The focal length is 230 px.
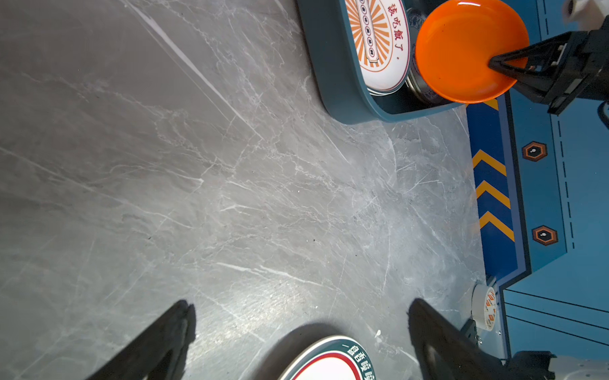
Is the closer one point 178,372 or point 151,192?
point 178,372

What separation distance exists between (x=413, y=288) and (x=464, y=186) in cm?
31.2

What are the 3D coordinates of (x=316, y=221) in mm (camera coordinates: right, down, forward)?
(14, 34, 262)

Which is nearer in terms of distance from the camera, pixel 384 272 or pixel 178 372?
pixel 178 372

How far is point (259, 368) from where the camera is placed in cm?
21.1

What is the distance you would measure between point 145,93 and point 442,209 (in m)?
0.51

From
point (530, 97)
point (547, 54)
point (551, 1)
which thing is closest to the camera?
point (547, 54)

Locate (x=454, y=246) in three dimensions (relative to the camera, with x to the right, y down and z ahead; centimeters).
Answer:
(32.4, 11.4, 49.5)

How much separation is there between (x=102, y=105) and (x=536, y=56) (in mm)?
495

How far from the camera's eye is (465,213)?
1.786 feet

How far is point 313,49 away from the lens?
24.7 centimetres

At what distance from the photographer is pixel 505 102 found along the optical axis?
0.59 m

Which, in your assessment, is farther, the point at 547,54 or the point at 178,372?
the point at 547,54

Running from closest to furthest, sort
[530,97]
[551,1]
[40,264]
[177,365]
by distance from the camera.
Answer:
[177,365] < [40,264] < [530,97] < [551,1]

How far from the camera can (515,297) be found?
635 millimetres

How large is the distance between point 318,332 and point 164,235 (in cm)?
19.0

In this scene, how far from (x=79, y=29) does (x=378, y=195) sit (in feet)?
1.12

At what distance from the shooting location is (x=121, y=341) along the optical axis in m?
0.15

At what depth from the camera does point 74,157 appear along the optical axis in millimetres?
141

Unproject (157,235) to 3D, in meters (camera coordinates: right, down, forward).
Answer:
(-0.109, 0.031, 0.167)

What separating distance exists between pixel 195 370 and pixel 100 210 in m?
0.13

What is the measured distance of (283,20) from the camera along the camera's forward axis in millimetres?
245

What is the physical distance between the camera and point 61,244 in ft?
0.45
